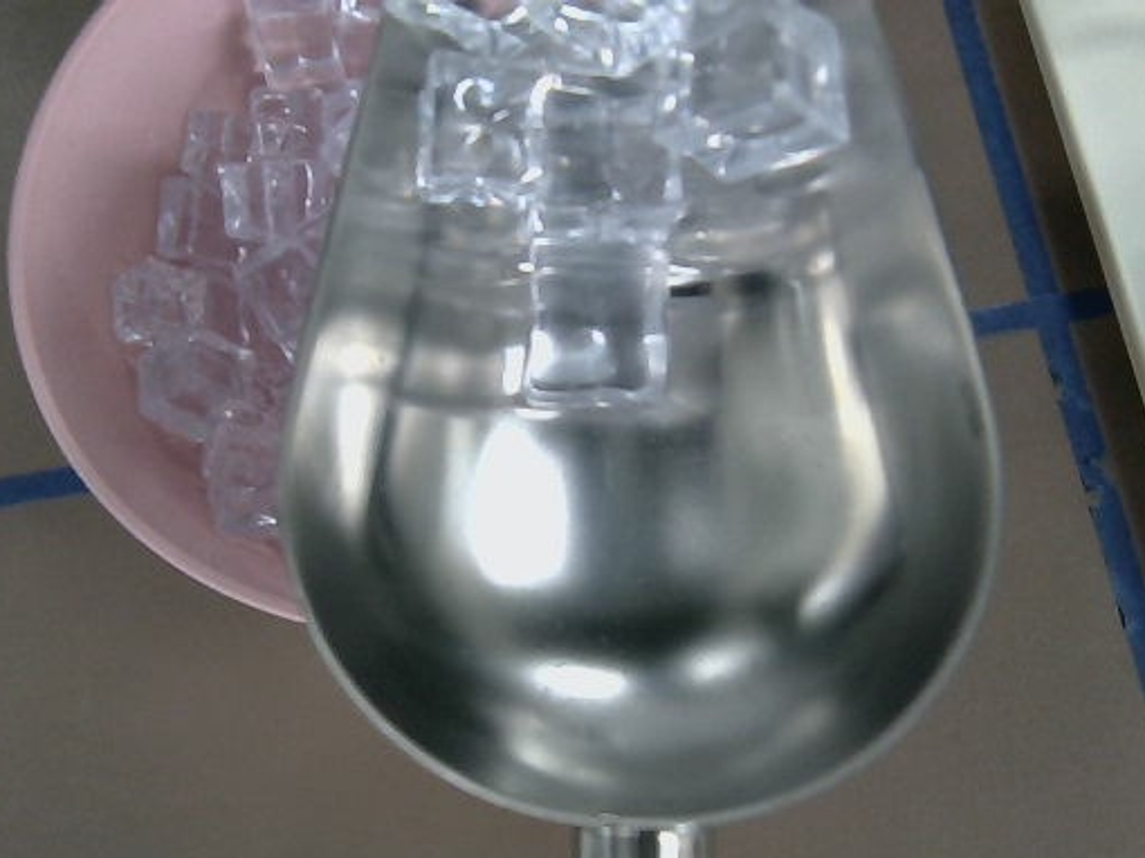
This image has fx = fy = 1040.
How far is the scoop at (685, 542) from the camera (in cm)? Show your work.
True span ≈ 9.8 cm
Endpoints: (290, 560), (994, 528)
Span in pixels = √((994 − 290)² + (560 − 528)²) = 705 px
Depth = focal length × true span ÷ span in pixels = 1040 × 9.8 ÷ 705 = 14.5 cm
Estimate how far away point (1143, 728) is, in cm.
30.0
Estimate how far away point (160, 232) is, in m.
0.285
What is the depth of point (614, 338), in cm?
15.5
